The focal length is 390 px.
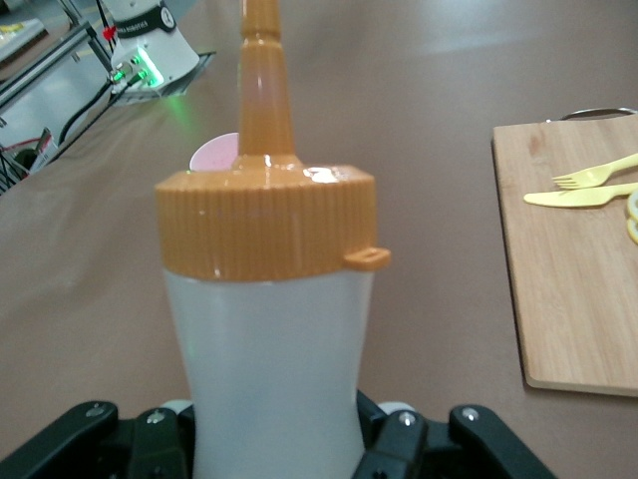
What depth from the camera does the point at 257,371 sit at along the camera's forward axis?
83 millimetres

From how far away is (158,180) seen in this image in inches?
25.43

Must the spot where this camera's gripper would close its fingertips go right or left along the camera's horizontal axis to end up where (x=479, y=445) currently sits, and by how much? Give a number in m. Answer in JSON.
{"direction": "right", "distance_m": 0.049}

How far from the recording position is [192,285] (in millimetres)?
78

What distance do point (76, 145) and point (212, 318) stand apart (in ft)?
2.978

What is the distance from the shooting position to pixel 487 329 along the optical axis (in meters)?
0.347

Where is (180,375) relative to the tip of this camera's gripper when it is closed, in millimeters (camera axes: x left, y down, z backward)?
(135, 80, -234)

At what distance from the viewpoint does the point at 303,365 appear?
0.280ft

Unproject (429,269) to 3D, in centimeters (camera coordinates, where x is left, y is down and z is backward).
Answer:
(-11.2, 3.0, -40.3)

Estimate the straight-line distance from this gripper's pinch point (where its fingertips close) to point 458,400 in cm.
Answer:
20.9

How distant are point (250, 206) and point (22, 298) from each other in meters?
0.622

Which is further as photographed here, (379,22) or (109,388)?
(379,22)

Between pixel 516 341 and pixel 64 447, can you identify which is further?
pixel 516 341

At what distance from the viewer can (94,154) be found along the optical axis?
76.1 centimetres

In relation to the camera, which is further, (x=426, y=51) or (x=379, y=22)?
(x=379, y=22)

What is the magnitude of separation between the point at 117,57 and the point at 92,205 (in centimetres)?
42.1

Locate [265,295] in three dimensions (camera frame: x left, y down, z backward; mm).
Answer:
(11, 11, -77)

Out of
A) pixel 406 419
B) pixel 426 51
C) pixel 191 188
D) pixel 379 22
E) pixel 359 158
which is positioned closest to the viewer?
pixel 191 188

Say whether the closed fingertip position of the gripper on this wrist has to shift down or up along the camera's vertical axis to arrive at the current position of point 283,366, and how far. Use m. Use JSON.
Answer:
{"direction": "up", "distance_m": 0.032}

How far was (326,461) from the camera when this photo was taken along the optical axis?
97mm

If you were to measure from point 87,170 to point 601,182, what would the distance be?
2.661ft

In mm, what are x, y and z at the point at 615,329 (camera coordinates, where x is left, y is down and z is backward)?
(-234, 70, -304)

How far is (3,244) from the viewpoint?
0.634 metres

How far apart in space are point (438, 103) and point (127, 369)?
0.549 metres

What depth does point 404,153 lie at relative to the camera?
531mm

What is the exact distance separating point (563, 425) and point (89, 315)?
51.7 cm

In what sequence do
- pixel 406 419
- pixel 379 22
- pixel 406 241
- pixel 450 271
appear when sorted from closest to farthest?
1. pixel 406 419
2. pixel 450 271
3. pixel 406 241
4. pixel 379 22
